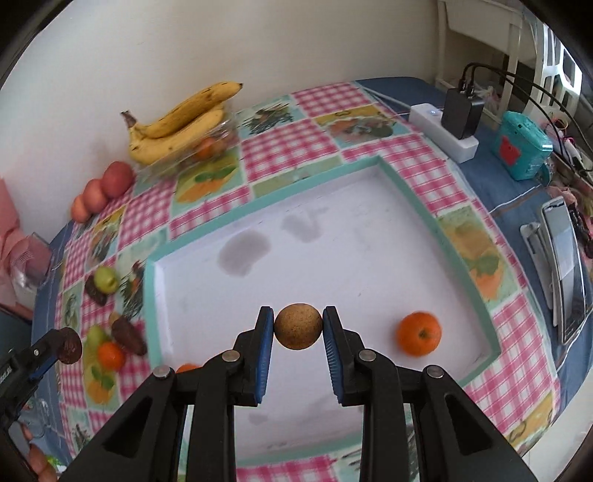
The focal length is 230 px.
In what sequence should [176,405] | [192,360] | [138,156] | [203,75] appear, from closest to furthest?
[176,405]
[192,360]
[138,156]
[203,75]

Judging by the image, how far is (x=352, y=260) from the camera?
201mm

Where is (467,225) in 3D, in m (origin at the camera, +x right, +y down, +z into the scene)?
(0.185, -0.031, 0.192)

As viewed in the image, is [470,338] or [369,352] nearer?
[369,352]

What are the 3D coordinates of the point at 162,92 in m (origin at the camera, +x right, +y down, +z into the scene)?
(-0.257, -0.312, 0.299)

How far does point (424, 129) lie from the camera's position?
0.844 ft

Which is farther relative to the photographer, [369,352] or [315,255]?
[315,255]

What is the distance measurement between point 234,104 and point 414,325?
46.8 centimetres

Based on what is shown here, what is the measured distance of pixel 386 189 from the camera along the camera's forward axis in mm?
225

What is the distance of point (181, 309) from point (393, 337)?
0.21 m

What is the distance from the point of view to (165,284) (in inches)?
9.14

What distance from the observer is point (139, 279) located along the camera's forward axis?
251 mm

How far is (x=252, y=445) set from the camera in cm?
14.4

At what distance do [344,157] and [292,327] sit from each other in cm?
22.2

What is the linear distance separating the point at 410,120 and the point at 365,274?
0.27m

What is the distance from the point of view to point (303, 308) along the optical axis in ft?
0.36

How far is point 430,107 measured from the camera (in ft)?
0.82

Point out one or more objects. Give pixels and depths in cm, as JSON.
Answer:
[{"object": "small round brown fruit", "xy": [298, 326], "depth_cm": 10.4}, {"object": "orange", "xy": [419, 334], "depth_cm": 13.7}]
